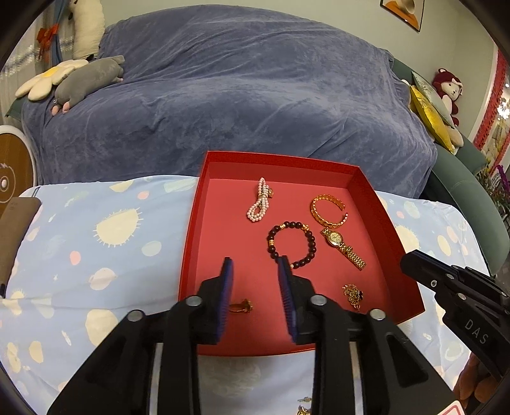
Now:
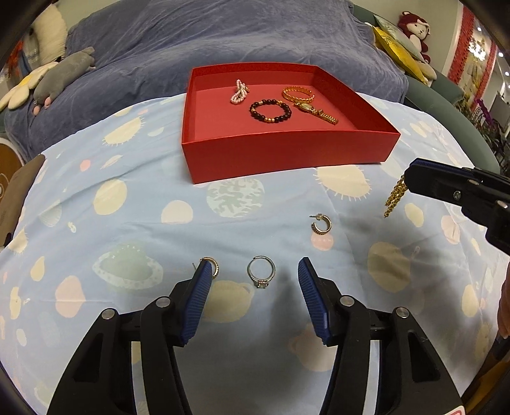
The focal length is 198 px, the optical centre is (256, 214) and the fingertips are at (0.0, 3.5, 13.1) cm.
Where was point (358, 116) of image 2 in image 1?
[387, 253]
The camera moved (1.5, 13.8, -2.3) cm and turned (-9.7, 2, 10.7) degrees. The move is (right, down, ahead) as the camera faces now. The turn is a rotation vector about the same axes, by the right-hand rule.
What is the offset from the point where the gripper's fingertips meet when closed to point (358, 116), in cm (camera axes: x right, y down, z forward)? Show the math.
Match in image 1: (387, 253)
Lens distortion: too large to triangulate
Depth ≈ 24.0 cm
Right of the camera ≈ 15.2 cm
Down from the camera ≈ -14.7 cm
Offset = (right, down, depth) − fingertips = (15.2, -14.7, 24.0) − (0.0, 3.5, 13.1) = (15.2, -18.2, 10.9) cm
Between the fingers? no
